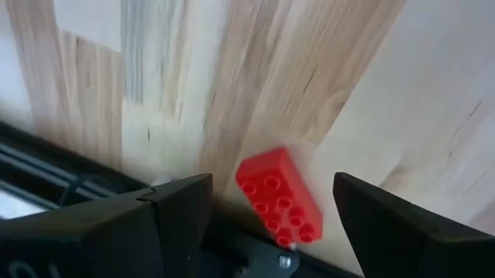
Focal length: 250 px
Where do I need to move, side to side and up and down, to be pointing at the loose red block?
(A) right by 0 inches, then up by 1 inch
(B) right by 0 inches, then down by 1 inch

B

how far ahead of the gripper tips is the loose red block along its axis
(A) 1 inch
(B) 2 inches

A

